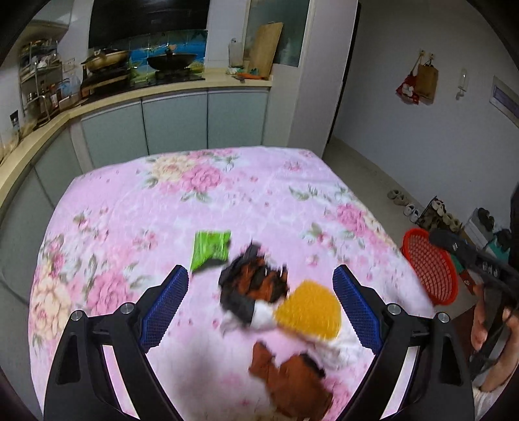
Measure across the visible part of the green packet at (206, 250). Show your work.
Physical span ≈ 4.5 cm
Edges: (193, 249), (228, 253)
Span in the image = √((228 - 193)² + (253 - 249)²) = 35 px
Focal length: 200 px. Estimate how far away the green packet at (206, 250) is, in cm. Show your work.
Depth = focal length × physical span / span in the image = 200 × 4.5 / 35 = 25.7 cm
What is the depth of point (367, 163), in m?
2.048
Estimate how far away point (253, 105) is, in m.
1.083
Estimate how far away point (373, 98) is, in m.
1.648
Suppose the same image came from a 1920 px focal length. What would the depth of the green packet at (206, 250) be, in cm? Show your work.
Depth = focal length × physical span / span in the image = 1920 × 4.5 / 35 = 246.9 cm
